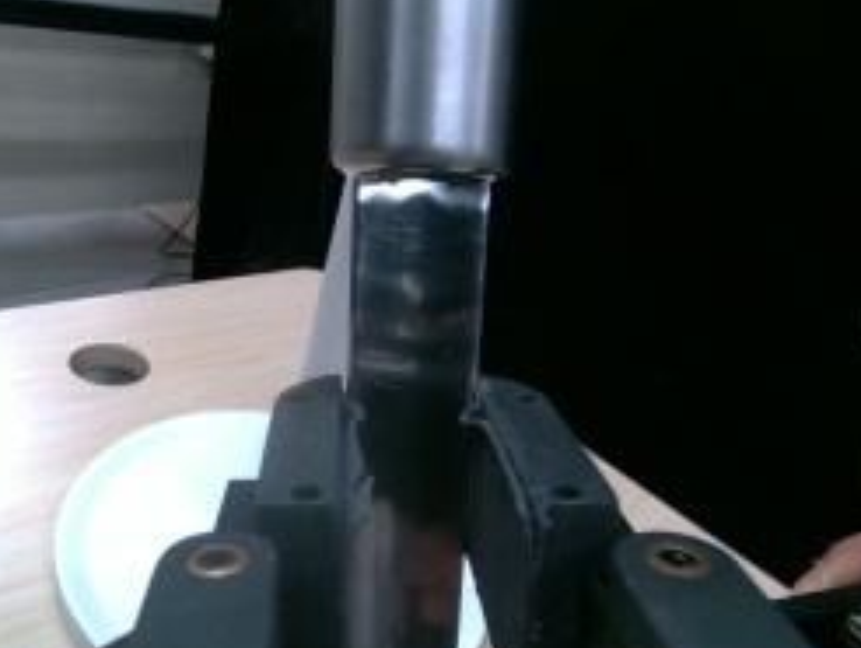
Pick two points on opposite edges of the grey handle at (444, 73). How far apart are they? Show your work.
Physical span ≈ 2.3 cm
Edges: (334, 73), (509, 73)
Span in pixels = 509 - 334 = 175 px
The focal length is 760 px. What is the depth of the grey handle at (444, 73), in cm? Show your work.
Distance from the camera = focal length * physical span / span in pixels = 760 * 2.3 / 175 = 10.0 cm
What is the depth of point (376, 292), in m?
0.101
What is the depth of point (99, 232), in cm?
205.2
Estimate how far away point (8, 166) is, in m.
1.476
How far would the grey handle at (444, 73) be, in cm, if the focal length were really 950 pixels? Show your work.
Distance from the camera = focal length * physical span / span in pixels = 950 * 2.3 / 175 = 12.5 cm
